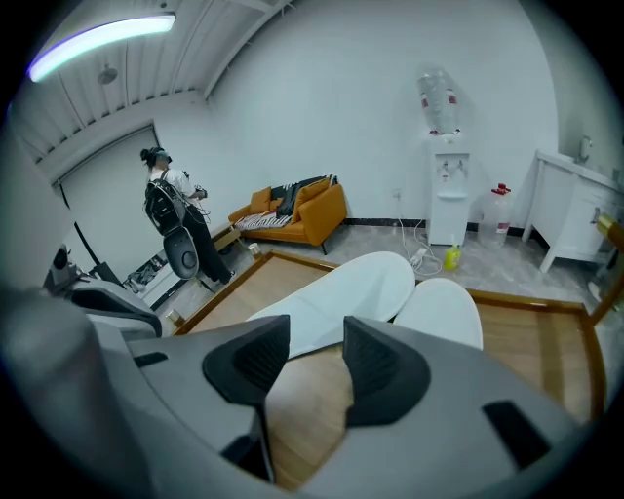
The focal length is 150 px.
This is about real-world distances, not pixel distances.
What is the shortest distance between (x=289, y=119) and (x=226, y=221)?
1.90m

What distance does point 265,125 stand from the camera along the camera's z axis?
1.54 meters

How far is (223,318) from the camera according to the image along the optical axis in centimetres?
22.3

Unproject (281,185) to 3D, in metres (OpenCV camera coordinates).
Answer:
(-0.519, -0.902, 2.066)

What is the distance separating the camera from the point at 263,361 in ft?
0.22

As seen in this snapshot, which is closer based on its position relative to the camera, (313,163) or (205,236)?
(205,236)

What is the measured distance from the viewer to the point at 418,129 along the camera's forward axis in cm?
82.9

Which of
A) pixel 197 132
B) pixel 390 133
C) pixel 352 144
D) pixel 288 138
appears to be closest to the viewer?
pixel 390 133

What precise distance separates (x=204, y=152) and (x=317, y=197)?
90.24 inches

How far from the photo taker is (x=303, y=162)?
64.00 inches

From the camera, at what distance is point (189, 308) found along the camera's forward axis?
1333 mm

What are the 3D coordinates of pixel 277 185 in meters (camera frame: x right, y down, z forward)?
(-0.590, -0.923, 2.105)

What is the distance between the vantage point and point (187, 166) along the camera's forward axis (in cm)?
172.9

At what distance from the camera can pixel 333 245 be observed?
155.3 centimetres

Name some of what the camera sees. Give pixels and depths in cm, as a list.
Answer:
- person [199,240]: 120.0 cm

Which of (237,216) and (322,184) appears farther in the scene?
(237,216)

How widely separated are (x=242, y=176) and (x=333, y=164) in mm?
1848

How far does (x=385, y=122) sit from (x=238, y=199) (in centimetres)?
251.8
